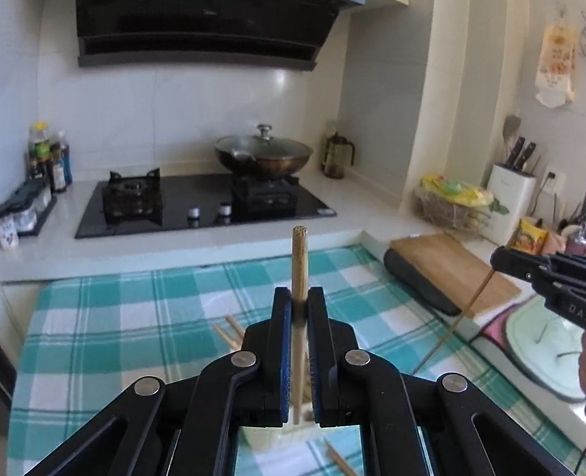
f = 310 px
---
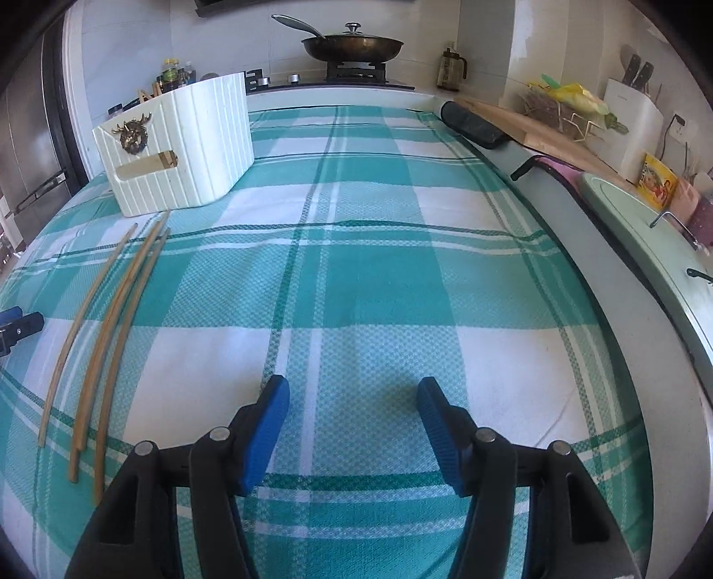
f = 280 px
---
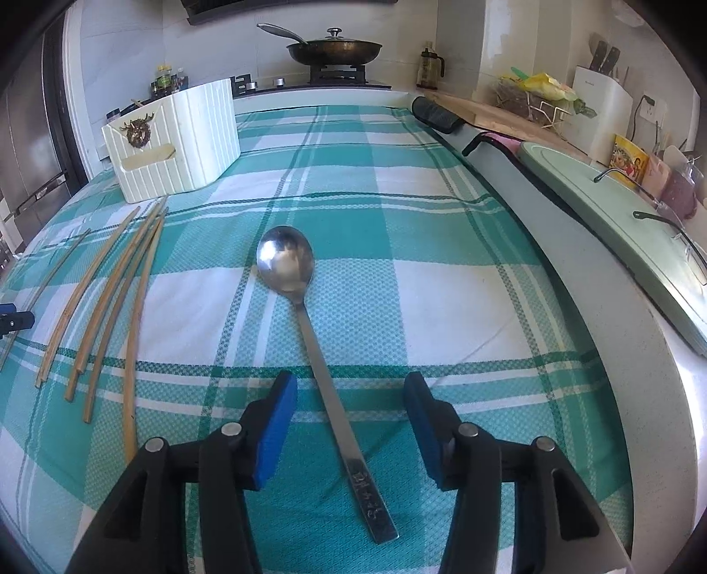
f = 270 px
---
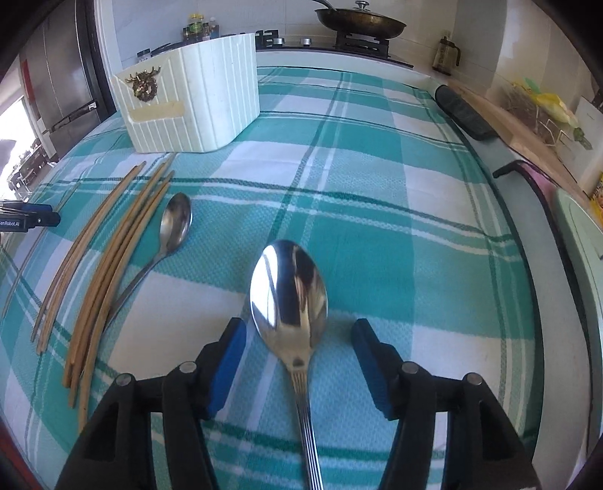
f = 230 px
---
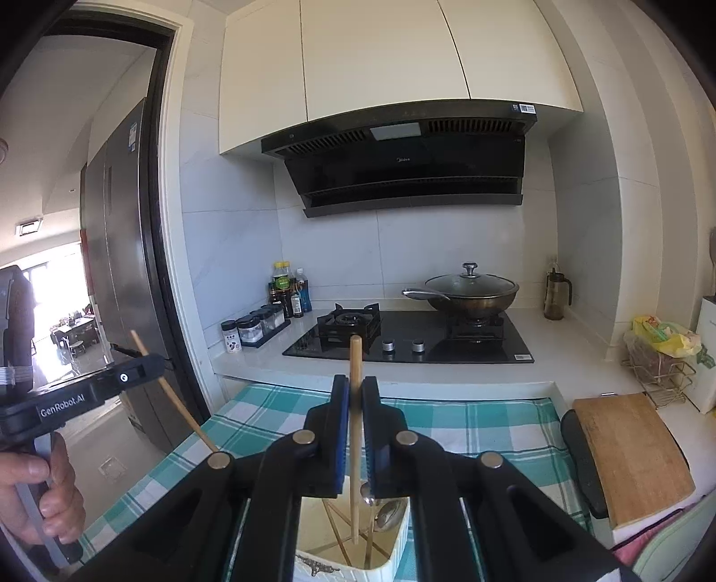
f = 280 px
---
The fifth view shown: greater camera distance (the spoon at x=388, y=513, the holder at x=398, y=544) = The spoon
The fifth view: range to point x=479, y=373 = 61.2cm
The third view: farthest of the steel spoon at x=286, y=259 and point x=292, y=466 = The steel spoon at x=286, y=259
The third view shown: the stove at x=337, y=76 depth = 63.4cm
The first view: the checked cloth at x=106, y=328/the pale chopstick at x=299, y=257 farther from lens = The checked cloth
